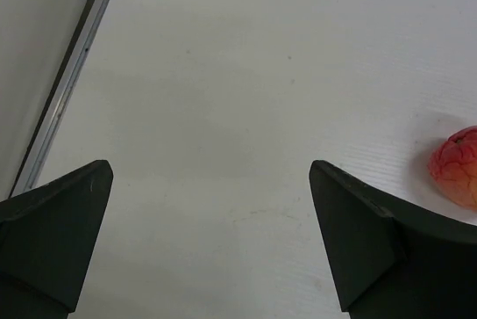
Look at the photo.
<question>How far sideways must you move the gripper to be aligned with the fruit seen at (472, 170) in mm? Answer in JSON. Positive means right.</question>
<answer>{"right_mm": 176}</answer>
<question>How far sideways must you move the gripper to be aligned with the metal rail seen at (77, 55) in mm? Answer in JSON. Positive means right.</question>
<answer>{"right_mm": -145}</answer>
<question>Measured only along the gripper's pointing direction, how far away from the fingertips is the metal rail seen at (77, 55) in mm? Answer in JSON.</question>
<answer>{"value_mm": 206}</answer>
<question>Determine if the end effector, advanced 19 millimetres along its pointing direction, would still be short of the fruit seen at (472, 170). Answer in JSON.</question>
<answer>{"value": true}</answer>
